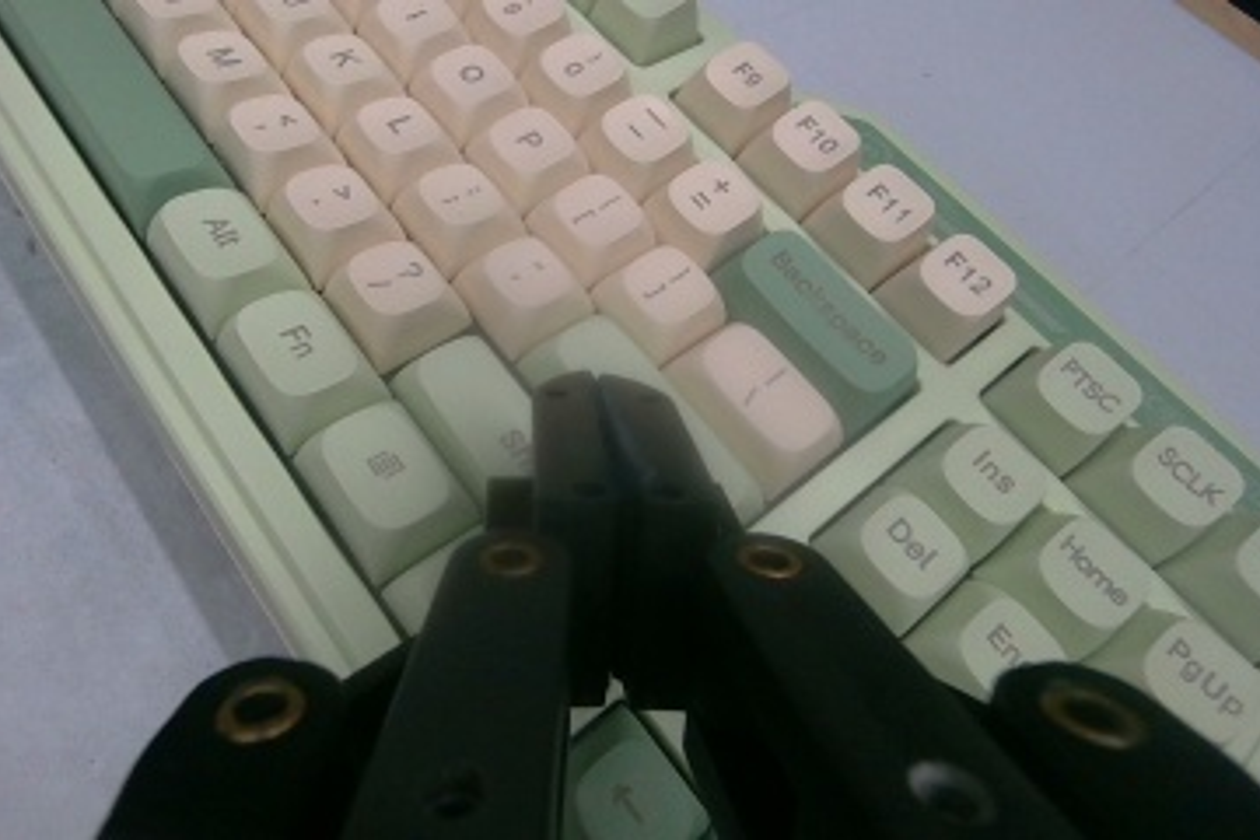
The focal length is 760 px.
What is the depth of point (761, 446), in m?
0.117
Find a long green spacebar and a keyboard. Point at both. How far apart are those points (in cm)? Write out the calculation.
Long green spacebar: at (145, 152), depth ≈ 12.3 cm
Keyboard: at (393, 208), depth ≈ 13.1 cm
Offset in the image plane ≈ 4.0 cm
Depth offset = 13.1 - 12.3 = 0.8 cm
Straight-line distance = √(offset in the image plane² + depth offset²) = √(4.0² + 0.8²) = 4.1 cm
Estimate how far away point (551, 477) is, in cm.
8.0
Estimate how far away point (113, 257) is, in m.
0.120
